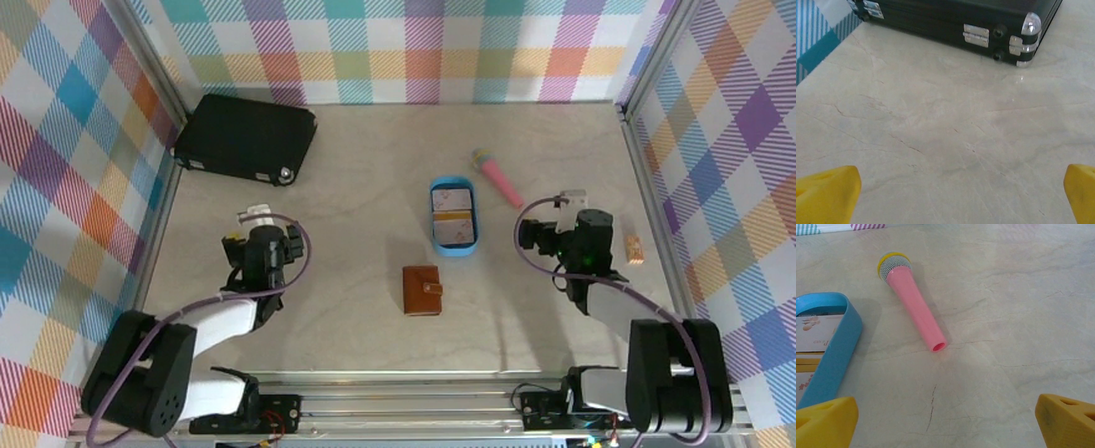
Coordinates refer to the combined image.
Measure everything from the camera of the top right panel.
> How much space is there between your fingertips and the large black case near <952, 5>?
7.9 in
